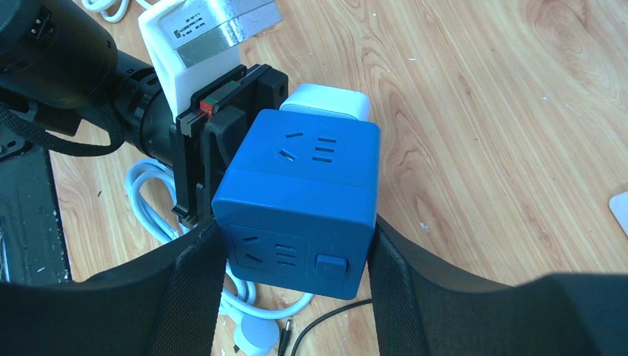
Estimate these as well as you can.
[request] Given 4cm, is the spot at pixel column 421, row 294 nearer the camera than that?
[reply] no
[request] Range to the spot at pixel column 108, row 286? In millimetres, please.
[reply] around 63mm
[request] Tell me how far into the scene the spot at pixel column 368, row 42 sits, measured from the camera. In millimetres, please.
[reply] around 328mm
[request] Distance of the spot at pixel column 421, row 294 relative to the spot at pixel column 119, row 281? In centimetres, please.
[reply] around 6.7cm
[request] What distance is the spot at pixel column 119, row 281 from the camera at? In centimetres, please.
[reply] around 7.0cm
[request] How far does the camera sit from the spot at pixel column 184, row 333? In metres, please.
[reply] around 0.091m
